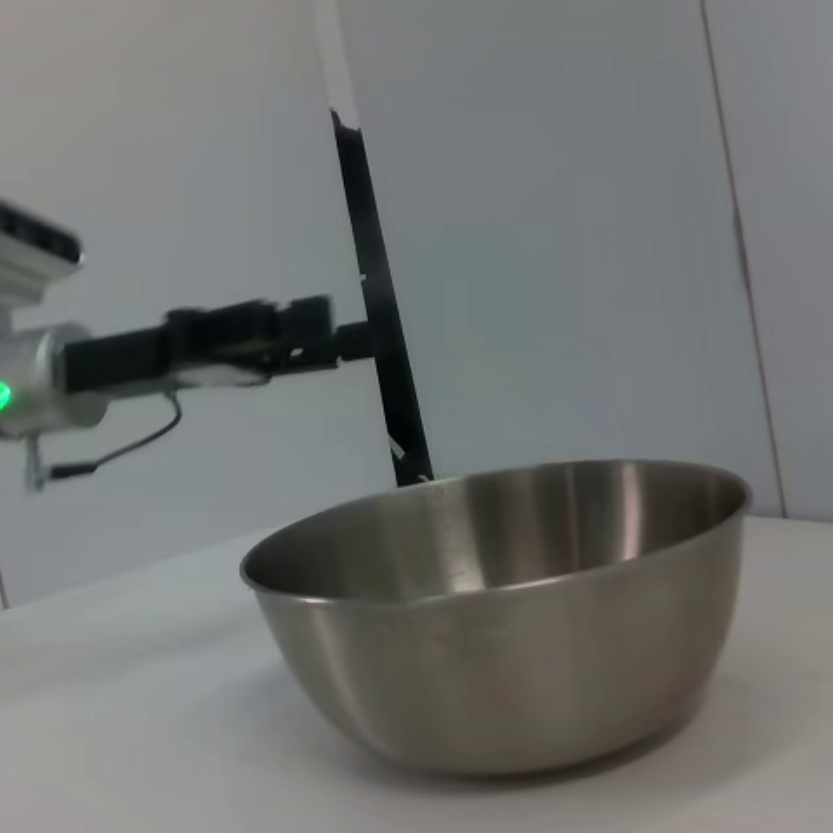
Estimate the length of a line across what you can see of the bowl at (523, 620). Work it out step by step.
Physical size ≈ 17.7 cm
Opposite edges: (285, 656), (737, 588)
Size in the image = √((737 − 285)² + (656 − 588)²) = 457 px
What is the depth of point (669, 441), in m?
0.771
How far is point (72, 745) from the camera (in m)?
0.541
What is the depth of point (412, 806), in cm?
40.6
